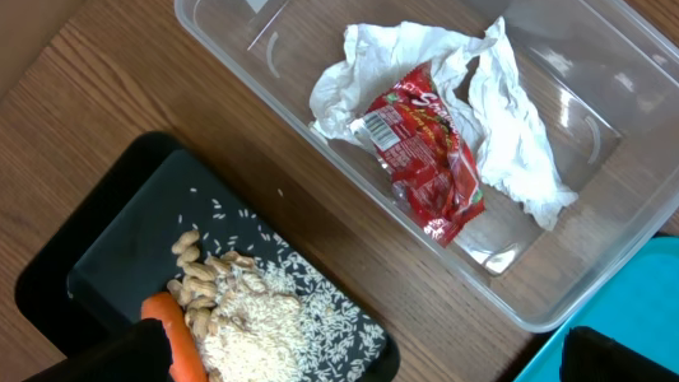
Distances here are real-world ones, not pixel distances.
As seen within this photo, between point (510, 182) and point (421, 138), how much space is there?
0.081 m

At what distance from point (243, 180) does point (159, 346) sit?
0.896 ft

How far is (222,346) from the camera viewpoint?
0.348 metres

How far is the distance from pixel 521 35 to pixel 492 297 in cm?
21.6

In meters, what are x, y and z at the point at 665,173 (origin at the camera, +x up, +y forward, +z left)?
(0.011, 0.247, -0.207)

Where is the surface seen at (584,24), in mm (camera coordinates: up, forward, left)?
(110, 262, -161)

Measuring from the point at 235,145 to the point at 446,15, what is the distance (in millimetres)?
209

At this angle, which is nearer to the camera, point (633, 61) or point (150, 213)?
point (633, 61)

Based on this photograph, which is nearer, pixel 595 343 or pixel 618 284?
pixel 595 343

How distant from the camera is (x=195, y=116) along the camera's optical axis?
367 mm

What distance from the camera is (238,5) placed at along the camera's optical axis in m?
0.316

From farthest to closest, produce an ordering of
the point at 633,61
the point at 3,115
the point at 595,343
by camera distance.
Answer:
the point at 3,115
the point at 633,61
the point at 595,343

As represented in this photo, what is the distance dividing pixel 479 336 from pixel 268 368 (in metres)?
0.178

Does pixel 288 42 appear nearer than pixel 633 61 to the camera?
No

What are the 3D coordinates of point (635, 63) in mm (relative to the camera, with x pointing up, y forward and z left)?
(81, 248, -187)

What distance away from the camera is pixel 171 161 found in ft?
1.196

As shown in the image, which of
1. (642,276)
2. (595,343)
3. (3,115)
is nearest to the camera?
(595,343)

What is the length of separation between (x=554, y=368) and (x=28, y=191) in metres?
0.479

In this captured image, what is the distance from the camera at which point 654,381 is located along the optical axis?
0.064 meters

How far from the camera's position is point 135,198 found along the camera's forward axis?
0.368m

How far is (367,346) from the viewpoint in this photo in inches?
13.55

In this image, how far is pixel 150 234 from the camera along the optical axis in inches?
14.44

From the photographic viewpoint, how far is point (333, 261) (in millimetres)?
351
